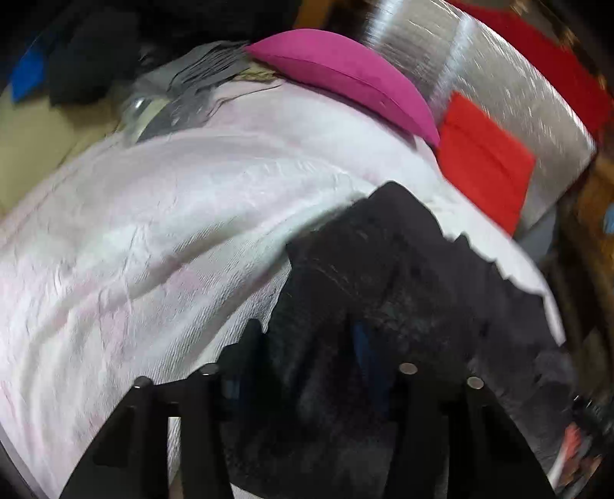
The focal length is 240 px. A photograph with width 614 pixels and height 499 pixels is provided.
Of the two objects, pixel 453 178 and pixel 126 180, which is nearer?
pixel 126 180

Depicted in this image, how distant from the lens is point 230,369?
0.076 m

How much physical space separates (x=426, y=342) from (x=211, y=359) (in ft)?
0.460

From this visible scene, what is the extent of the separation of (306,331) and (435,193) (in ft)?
1.375

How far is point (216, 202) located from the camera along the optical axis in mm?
218

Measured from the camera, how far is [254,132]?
370mm

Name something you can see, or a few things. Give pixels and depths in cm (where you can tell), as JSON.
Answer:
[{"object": "dark garment", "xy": [384, 269]}, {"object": "white bedspread", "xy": [134, 230], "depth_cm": 17.4}]

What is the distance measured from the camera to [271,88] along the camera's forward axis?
1.163 feet

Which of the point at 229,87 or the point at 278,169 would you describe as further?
the point at 229,87

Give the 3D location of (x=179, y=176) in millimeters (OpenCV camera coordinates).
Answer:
(-150, -103, 236)

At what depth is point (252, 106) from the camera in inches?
14.23

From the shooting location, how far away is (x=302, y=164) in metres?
0.315

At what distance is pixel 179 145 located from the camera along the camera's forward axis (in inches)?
11.22

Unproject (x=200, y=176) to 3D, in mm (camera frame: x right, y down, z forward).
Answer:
(-124, -102, 244)

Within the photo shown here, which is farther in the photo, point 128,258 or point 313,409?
point 128,258

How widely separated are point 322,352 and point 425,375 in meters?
0.060

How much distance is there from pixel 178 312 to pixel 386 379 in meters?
0.136

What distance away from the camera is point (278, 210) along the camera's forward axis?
23.0 cm
